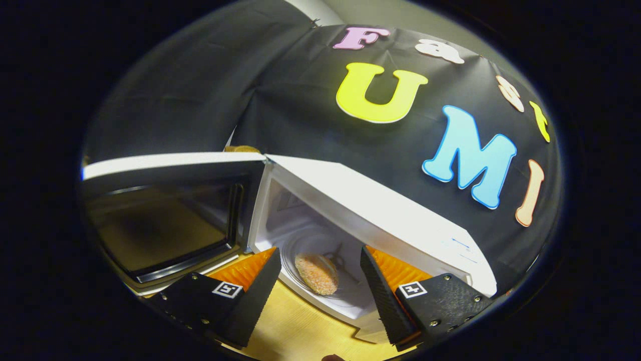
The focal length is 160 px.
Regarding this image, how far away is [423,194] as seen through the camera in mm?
448

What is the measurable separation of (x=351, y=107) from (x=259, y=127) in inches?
17.85

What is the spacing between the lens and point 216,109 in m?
0.66

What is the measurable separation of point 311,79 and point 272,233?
2.367 ft

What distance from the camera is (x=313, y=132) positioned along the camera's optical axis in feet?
2.04

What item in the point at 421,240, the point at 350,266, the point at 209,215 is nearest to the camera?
the point at 421,240

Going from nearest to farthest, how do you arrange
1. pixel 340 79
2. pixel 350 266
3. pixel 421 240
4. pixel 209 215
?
1. pixel 421 240
2. pixel 209 215
3. pixel 350 266
4. pixel 340 79

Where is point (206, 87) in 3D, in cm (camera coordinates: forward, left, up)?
(64.7, 74.9, 71.6)

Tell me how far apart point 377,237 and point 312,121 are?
1.968ft

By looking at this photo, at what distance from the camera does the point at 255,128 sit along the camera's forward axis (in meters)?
0.71

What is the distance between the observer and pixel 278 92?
0.65 metres

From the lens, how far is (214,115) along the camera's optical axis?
0.66m

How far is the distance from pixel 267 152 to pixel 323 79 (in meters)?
0.46

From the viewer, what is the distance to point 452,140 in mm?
378

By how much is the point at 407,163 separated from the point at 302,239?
1.362 feet

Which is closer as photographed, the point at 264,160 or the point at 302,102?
the point at 264,160

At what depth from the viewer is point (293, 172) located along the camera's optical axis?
0.21 metres

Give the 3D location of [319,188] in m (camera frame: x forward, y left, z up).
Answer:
(0.190, 0.003, -0.005)

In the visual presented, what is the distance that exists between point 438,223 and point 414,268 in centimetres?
20.8

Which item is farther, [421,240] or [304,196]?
[304,196]

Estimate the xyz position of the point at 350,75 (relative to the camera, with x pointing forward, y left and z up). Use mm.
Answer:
(531, -125, 532)

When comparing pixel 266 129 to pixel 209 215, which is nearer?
pixel 209 215

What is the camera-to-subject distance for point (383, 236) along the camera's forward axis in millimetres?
143
